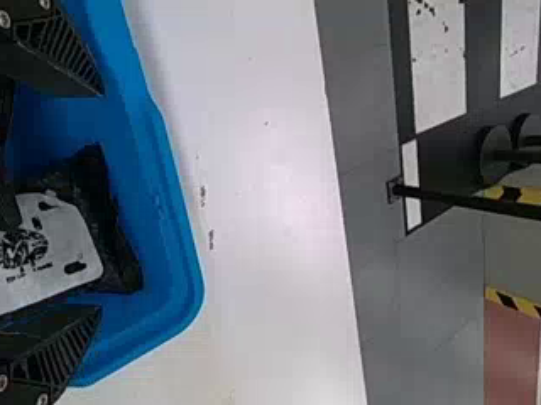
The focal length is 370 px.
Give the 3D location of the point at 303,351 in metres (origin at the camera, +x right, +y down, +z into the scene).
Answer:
(0.032, 0.148, 0.365)

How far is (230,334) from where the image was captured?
0.309 metres

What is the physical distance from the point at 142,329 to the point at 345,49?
1360 mm

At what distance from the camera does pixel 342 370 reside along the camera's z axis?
1.342ft

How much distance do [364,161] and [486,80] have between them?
93.8 cm

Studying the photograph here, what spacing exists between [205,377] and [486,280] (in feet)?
7.918

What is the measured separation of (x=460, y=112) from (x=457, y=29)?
0.379 m

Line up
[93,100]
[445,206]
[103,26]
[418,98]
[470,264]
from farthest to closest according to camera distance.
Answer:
[470,264] > [445,206] > [418,98] > [93,100] > [103,26]

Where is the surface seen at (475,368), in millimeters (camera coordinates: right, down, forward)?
(1319, 1079, 2479)

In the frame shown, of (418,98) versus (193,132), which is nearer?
(193,132)

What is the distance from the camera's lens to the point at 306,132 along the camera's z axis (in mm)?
319

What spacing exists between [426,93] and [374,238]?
685 millimetres

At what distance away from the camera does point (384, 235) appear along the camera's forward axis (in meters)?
1.684

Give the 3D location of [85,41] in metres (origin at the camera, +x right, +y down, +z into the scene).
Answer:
(-0.085, -0.074, 0.159)

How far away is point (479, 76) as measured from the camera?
1.896 m

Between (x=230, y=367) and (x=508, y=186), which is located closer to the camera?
(x=230, y=367)

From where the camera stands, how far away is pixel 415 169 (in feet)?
5.648

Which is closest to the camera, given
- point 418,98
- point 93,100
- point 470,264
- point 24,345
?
point 24,345

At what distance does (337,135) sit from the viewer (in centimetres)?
141.1

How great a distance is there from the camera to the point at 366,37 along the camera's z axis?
1.399 meters

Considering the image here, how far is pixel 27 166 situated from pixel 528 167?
2.612 m

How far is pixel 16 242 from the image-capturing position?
0.169 m
